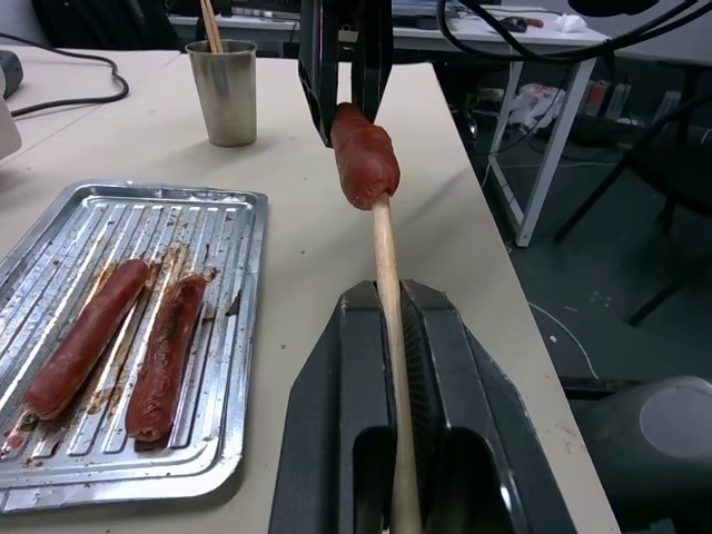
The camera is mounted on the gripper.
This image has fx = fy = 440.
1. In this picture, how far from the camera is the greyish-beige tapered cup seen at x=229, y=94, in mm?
Roughly 391 mm
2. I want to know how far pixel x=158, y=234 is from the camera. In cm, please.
Roughly 28.3 cm
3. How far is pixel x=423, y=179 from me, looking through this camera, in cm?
Roughly 37.3 cm
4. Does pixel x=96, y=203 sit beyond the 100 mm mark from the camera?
Yes
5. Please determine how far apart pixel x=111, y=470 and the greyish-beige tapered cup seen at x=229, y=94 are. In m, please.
Roughly 0.329 m
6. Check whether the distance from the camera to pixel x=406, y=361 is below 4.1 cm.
No
